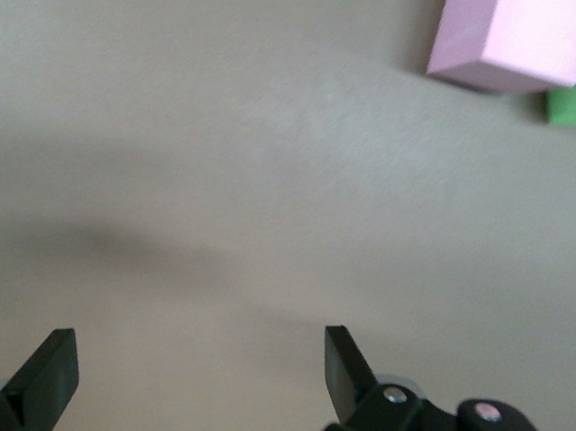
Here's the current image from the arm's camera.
Prompt: When a scanner sweeps this picture from top to bottom, does it reach the green block seen at (x=560, y=98) later than the pink block seen at (x=506, y=31)?
Response: yes

Prompt: As the wrist camera sees it, which direction, right or left, brings the gripper toward contact with the green block seen at (x=560, y=98)?
Response: right

Prompt: If the goal is to get the green block seen at (x=560, y=98) nearer the photo's vertical midline, should I tap its right or left side?
Response: right

